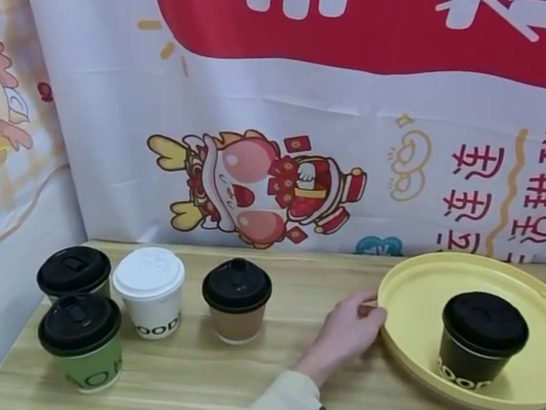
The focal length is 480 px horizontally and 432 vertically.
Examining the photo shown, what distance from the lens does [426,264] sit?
2.345ft

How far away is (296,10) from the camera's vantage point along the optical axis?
22.68 inches

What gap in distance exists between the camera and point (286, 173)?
2.456 feet

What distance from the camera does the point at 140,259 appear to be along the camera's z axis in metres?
0.635

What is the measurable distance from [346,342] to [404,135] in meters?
0.334

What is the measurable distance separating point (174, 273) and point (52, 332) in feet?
0.513

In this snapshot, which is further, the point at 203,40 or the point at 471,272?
the point at 471,272

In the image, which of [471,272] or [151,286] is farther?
[471,272]

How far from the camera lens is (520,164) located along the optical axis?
0.694 m

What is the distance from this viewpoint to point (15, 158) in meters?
0.653

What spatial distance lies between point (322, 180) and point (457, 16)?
0.314 meters

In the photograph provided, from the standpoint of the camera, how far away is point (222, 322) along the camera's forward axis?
2.224 ft

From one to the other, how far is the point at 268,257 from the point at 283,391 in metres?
0.331

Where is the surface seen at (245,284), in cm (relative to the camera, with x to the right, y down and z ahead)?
(-3.5, 11.1, 62.6)

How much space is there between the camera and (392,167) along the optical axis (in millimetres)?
740

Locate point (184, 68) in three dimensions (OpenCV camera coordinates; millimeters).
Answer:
(-122, -208, 647)

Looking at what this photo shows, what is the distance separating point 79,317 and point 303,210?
378mm

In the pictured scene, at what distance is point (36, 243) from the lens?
741 millimetres

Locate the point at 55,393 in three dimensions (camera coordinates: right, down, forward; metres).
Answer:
(-0.265, 0.252, 0.609)

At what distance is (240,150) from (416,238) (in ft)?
1.160

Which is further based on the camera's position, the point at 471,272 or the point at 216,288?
the point at 471,272
